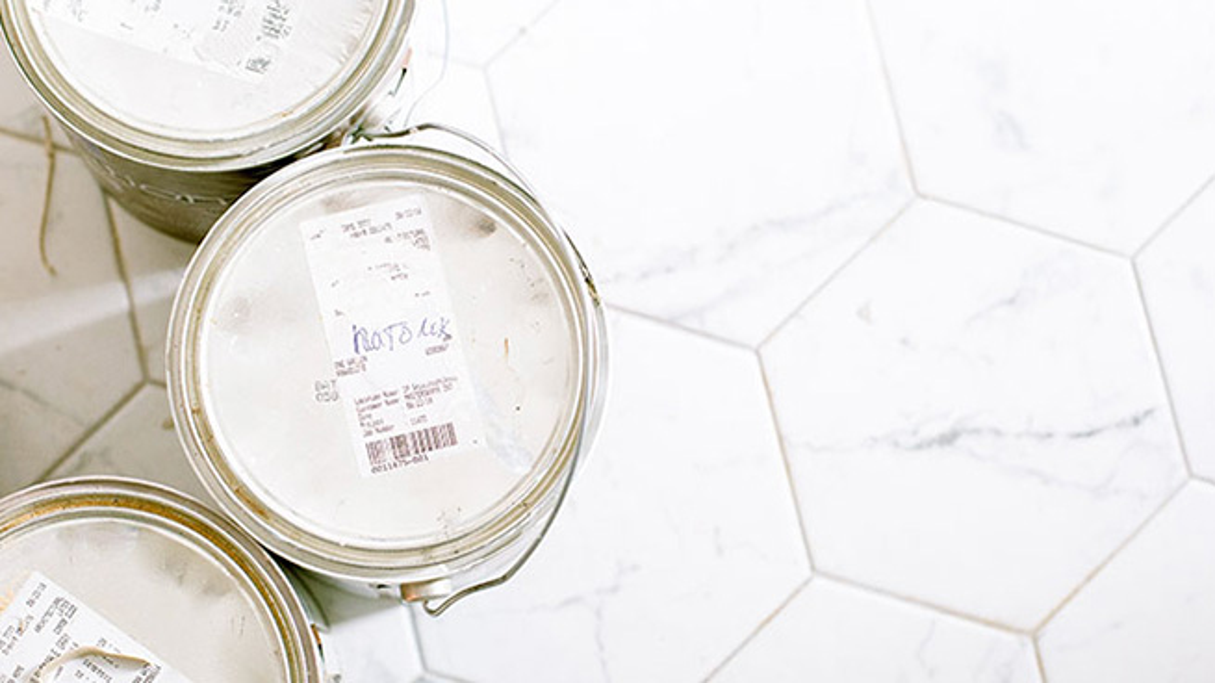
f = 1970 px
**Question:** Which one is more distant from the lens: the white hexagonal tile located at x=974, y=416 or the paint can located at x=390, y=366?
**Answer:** The white hexagonal tile

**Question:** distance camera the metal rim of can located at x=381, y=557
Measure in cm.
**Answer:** Roughly 72.4 cm

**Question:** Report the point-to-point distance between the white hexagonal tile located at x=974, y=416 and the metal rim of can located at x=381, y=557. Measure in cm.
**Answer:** Roughly 34.7 cm

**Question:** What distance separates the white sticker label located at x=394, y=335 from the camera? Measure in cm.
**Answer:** Roughly 73.0 cm

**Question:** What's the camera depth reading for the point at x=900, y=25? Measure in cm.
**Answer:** Roughly 95.7 cm

